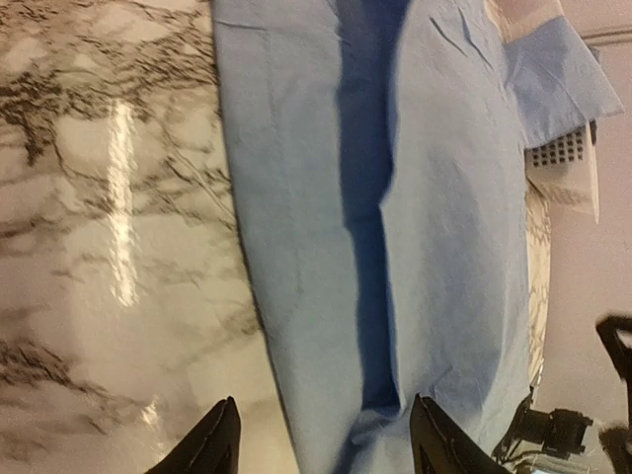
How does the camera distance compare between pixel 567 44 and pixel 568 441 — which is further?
pixel 568 441

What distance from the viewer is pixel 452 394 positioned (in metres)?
0.188

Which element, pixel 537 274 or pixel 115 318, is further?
pixel 537 274

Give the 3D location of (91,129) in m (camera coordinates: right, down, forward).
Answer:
(-0.076, -0.037, 0.087)

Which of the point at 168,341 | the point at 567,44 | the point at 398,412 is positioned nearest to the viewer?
the point at 168,341

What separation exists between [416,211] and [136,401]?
0.167m

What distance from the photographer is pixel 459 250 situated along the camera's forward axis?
7.78 inches

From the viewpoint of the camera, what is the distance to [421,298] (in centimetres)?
18.7

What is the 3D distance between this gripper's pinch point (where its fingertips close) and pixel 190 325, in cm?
5.8

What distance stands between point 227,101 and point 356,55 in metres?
0.082

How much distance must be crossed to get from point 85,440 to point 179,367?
0.048 metres

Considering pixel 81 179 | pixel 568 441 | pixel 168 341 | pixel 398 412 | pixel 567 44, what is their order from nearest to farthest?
pixel 81 179, pixel 168 341, pixel 398 412, pixel 567 44, pixel 568 441

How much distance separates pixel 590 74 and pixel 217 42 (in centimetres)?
45.0

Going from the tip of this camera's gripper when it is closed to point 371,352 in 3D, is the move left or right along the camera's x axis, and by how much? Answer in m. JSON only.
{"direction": "right", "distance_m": 0.027}

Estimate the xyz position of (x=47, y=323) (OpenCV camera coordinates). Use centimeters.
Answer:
(-8.7, 2.5, 7.9)

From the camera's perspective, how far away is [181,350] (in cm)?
11.1

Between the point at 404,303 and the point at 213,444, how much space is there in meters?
0.132

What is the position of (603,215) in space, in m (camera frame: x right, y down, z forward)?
(0.581, -0.058, 0.516)

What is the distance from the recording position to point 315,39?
14.3 centimetres

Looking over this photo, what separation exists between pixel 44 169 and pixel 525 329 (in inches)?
18.76

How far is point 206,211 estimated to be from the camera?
11.7cm

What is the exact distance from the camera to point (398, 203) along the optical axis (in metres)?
0.176

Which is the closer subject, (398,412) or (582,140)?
(398,412)

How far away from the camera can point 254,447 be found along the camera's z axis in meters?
0.131

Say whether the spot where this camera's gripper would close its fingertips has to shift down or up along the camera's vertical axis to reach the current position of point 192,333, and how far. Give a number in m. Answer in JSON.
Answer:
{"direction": "up", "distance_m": 0.020}

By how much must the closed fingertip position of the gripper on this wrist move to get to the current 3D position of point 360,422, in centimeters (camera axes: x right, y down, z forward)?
(2.1, 5.0, 8.1)

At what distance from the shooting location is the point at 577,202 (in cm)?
40.8
